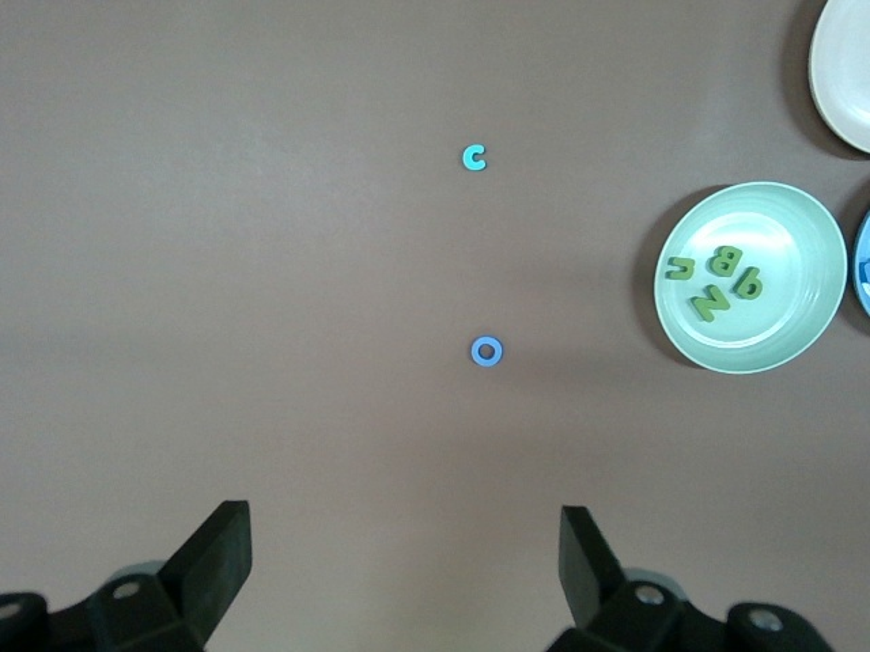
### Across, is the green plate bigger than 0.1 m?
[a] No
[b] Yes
[b]

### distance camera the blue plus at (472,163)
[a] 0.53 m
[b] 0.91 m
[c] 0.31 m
[a]

